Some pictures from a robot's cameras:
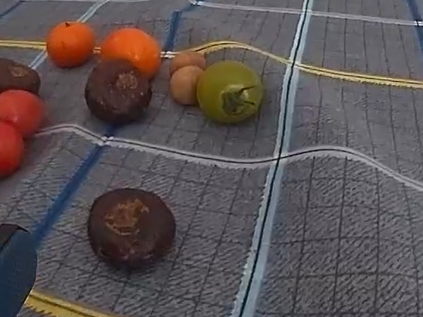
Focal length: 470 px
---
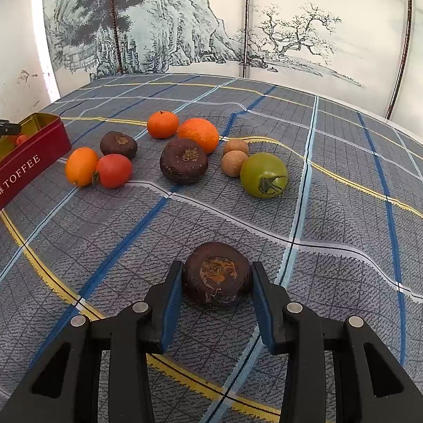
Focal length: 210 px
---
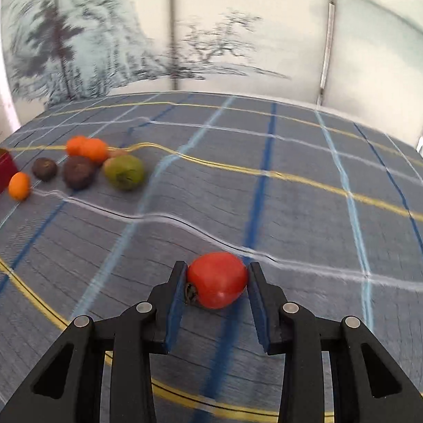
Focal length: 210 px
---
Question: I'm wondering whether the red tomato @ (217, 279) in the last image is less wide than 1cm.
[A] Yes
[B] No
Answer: [B] No

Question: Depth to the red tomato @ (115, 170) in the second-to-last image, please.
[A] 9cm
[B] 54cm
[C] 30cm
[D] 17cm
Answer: [D] 17cm

